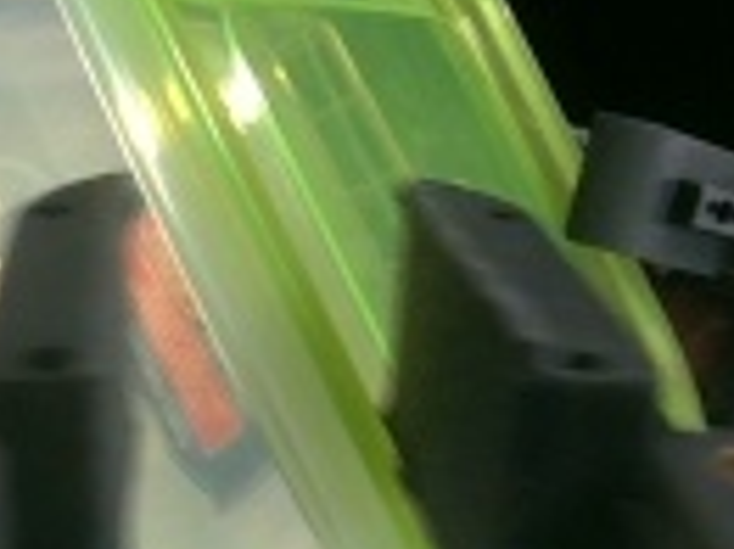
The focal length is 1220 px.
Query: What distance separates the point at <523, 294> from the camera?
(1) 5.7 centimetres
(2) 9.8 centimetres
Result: (2)
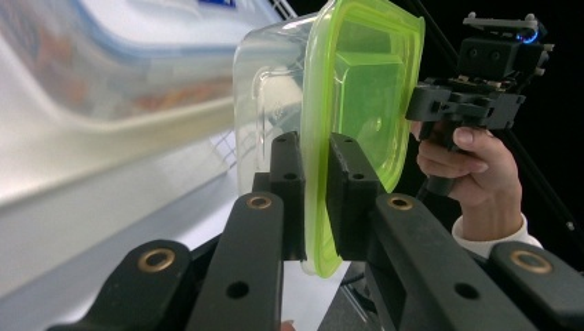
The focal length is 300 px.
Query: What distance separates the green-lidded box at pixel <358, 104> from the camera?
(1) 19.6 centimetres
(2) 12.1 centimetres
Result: (1)
